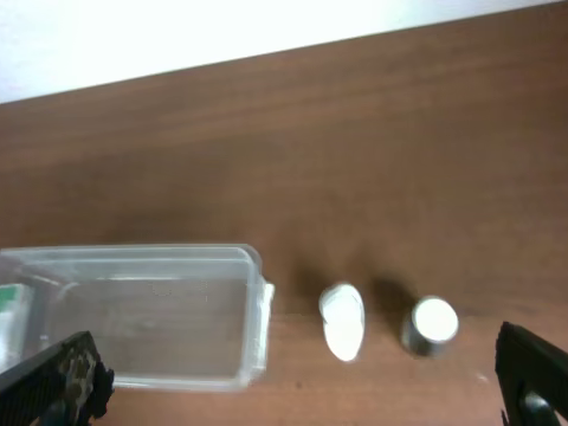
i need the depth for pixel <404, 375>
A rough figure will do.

Around 39 cm

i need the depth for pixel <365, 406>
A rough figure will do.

Around 38 cm

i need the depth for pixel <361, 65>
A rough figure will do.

Around 56 cm

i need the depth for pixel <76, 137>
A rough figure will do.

Around 62 cm

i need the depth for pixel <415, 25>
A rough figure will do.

Around 56 cm

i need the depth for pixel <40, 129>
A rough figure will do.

Around 64 cm

